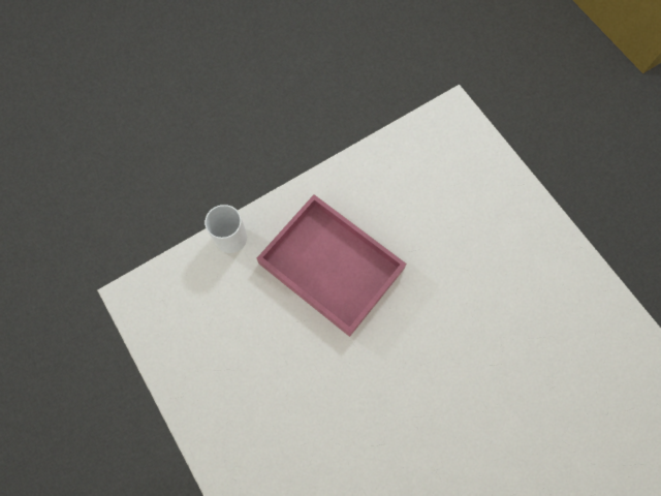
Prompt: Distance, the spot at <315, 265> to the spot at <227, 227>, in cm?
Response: 16.8

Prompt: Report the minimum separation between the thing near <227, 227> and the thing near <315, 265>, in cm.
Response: 3.9

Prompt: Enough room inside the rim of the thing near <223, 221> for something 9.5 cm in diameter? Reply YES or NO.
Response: NO

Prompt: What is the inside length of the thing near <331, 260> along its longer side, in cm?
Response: 18.3

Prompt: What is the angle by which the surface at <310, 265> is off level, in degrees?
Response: 0

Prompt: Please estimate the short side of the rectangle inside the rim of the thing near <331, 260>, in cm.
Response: 13.4

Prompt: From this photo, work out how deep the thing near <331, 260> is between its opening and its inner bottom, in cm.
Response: 2.5

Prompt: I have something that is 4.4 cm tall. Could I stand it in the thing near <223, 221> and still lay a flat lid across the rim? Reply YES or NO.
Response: YES

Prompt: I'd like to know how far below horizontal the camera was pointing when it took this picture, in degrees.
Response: 71

